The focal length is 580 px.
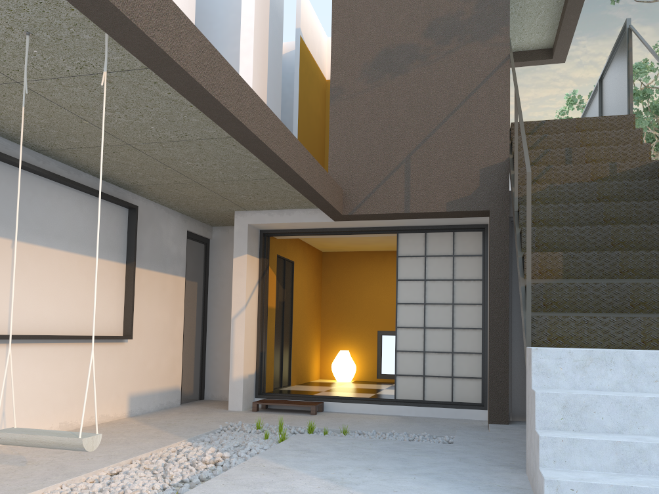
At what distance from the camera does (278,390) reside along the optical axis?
7117 mm

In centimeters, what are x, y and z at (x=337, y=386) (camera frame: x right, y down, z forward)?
(12, 194, 797)

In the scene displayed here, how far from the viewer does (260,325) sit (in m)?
6.61

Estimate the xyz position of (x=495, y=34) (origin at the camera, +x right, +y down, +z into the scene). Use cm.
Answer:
(158, -201, 574)

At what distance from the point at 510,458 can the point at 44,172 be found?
3.92 m

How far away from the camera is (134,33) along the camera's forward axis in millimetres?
2438

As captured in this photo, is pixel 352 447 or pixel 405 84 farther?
pixel 405 84

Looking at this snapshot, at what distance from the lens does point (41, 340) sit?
4432 millimetres

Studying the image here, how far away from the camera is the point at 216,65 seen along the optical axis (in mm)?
3086

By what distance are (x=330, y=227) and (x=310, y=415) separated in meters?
2.08

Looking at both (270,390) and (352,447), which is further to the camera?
(270,390)

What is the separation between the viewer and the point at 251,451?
12.8ft

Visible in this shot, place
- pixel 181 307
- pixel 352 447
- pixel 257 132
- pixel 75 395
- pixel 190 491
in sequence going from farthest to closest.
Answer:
pixel 181 307 → pixel 75 395 → pixel 352 447 → pixel 257 132 → pixel 190 491

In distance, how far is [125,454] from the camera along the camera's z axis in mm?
3778

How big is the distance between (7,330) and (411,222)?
12.6ft

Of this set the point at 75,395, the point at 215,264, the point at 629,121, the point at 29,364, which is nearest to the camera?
the point at 29,364

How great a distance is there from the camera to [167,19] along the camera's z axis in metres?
2.62

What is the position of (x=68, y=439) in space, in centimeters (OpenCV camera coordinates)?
(-107, 79, 232)

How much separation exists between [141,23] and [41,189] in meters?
2.59

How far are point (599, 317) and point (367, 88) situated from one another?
3522 mm

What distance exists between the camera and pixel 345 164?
5.91 meters

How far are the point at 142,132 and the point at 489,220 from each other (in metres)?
3.34
